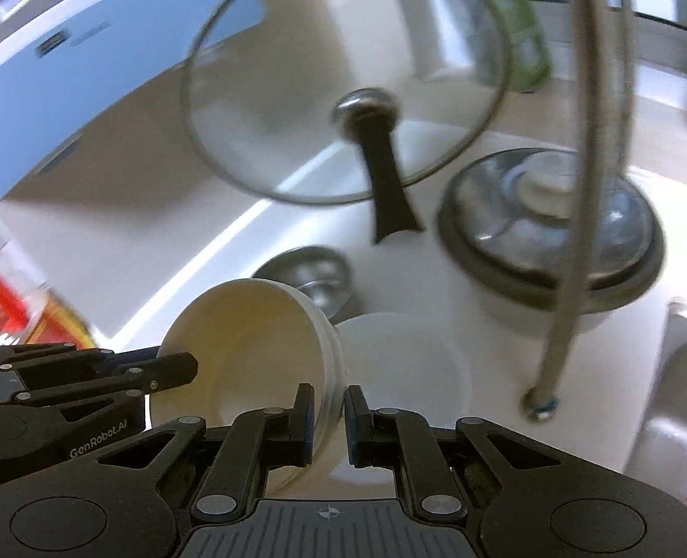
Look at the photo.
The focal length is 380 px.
The camera is separated from point [628, 442] by 210 millimetres.
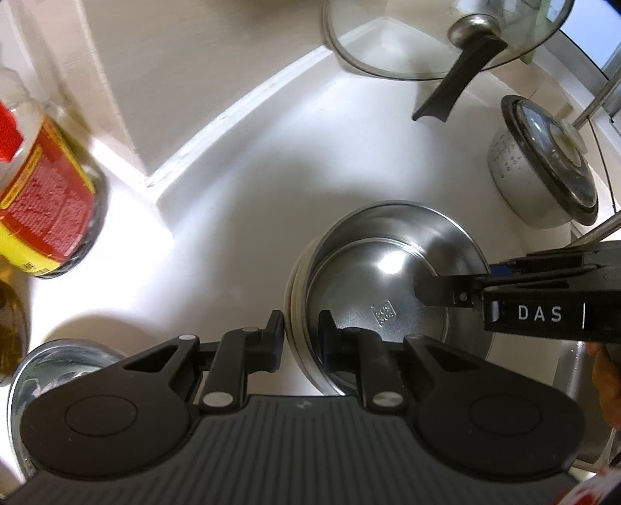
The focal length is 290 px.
The camera is separated from point [82, 202] by 184 millimetres.
